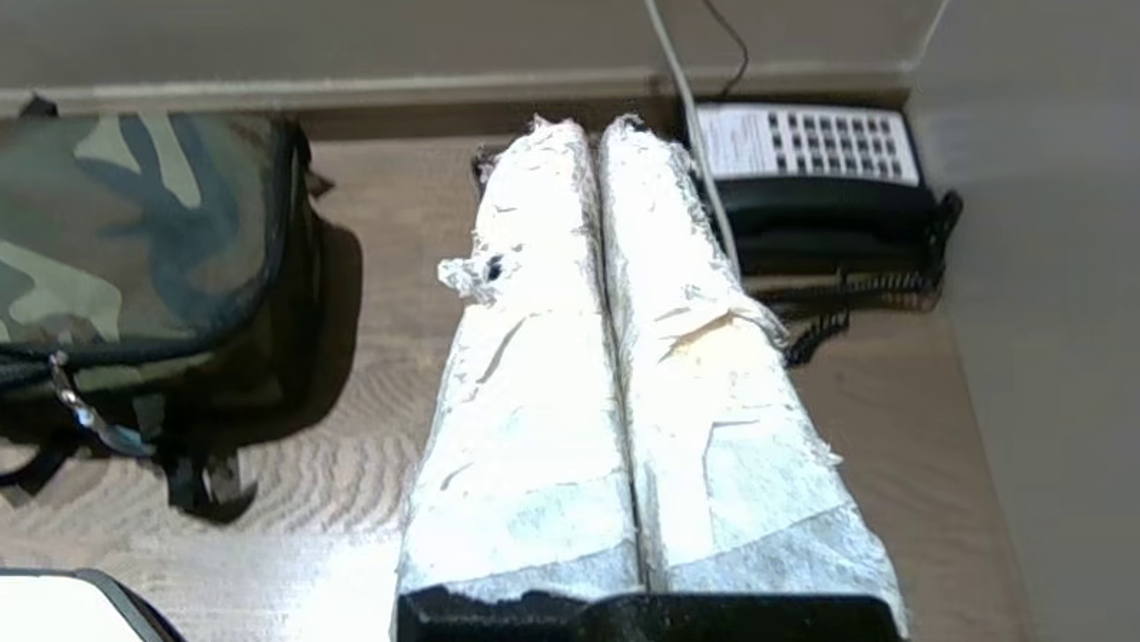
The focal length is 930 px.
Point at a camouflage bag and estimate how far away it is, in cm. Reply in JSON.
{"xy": [66, 287], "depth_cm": 62.8}
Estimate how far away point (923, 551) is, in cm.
68.3
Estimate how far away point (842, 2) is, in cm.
76.2
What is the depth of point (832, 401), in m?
0.745
